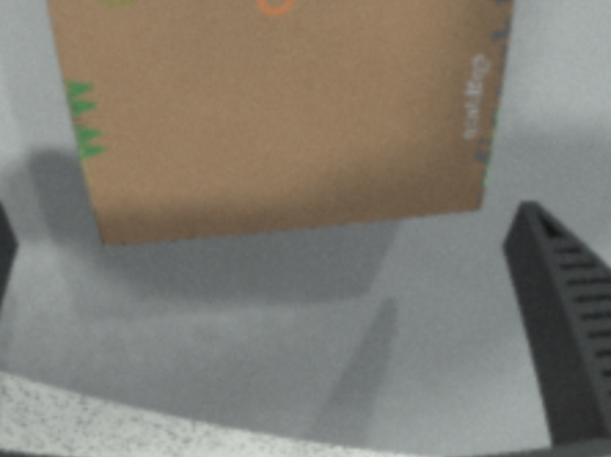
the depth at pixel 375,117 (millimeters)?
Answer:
It's about 100 mm away.
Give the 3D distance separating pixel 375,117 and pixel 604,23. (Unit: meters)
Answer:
roughly 0.068 m
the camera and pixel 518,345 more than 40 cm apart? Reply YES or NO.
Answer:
NO
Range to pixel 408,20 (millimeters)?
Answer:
About 90 mm from the camera.
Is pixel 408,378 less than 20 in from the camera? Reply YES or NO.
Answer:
YES
